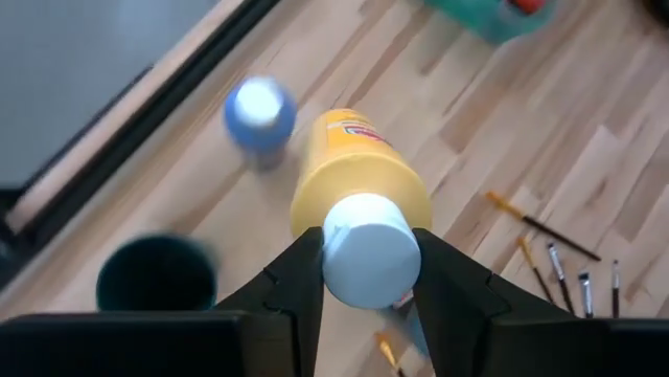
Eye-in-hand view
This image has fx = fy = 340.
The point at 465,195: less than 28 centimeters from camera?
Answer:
no
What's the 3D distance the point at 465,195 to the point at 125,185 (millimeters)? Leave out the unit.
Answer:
373
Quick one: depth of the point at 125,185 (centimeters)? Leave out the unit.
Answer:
33.5
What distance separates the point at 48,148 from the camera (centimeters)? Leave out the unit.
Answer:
37.7
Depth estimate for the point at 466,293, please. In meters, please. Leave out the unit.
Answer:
0.067
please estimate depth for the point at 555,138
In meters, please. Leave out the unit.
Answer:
0.437
